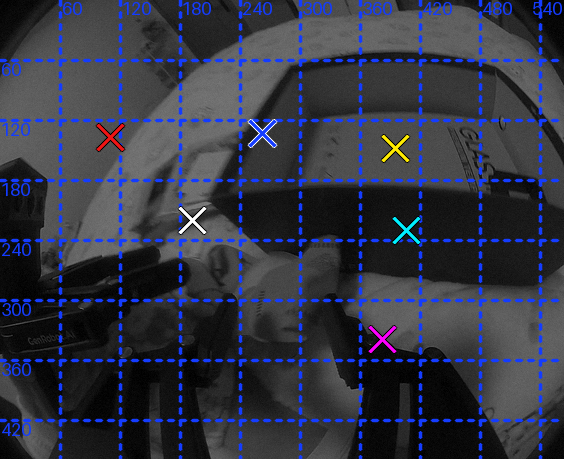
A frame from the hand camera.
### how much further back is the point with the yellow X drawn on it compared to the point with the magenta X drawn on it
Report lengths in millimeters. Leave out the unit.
123

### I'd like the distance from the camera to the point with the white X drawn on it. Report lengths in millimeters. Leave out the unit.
295

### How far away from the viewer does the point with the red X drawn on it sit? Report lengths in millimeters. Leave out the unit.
1411

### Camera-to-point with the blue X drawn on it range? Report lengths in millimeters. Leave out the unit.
196

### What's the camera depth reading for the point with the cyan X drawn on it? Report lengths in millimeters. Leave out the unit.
105

